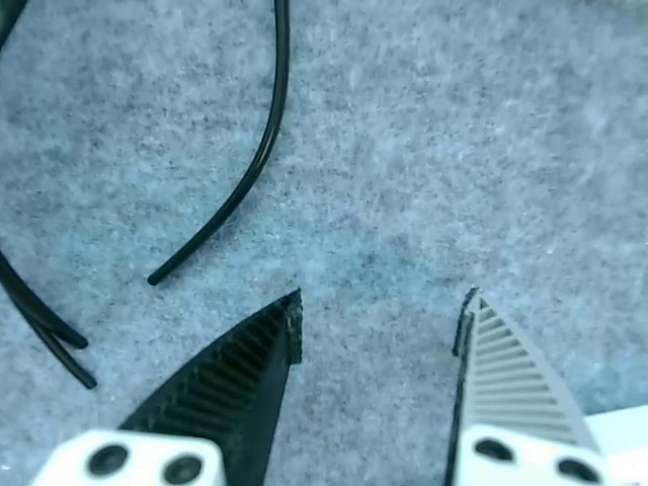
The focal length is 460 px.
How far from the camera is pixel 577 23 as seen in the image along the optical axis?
115 mm

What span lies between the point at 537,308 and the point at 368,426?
2.40 inches

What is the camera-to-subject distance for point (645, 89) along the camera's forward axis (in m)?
0.12

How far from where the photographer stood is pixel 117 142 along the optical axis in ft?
0.42

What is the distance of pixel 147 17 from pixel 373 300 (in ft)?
0.32

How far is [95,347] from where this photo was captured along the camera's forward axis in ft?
0.46

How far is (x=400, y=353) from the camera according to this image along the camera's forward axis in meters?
0.14

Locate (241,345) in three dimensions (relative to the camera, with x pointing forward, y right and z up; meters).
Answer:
(0.103, -0.018, -0.023)

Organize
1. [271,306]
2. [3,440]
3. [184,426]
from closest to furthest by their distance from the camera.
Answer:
[184,426] < [271,306] < [3,440]

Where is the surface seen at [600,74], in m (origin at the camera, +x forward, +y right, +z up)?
(0.117, 0.071, 0.043)

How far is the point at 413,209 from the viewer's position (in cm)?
12.6

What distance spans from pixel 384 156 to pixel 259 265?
47 mm

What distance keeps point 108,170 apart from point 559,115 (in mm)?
123

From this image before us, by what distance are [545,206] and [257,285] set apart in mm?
83

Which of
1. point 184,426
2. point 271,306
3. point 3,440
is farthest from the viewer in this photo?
point 3,440

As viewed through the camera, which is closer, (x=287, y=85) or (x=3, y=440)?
(x=287, y=85)

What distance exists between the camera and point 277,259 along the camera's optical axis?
0.430 ft

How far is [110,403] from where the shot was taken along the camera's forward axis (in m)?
0.14

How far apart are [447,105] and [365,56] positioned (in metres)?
0.03

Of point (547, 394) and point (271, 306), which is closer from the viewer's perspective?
point (547, 394)

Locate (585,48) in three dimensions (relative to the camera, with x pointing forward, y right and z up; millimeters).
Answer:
(116, 67, 49)

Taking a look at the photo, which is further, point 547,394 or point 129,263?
point 129,263

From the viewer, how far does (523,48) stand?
117mm
